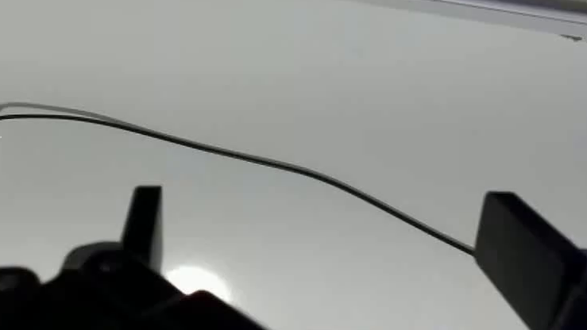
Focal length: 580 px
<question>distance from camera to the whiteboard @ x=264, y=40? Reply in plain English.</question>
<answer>Approximately 48.5 cm.</answer>
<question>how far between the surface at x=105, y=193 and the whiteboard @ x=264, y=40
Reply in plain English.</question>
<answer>20.9 cm or so.</answer>
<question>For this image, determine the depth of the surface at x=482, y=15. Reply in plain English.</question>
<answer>It's about 46.2 cm away.</answer>
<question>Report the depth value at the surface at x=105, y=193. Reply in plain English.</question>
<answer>About 53.7 cm.</answer>
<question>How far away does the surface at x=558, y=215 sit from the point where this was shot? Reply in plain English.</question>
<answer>That's 50.4 cm.</answer>
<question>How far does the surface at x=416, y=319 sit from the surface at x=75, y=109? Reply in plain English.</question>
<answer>My estimate is 36.3 cm.</answer>
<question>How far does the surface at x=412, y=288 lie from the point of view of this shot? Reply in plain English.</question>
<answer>About 53.3 cm.</answer>
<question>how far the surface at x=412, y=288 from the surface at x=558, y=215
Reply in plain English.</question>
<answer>Around 13.2 cm, point to point.</answer>
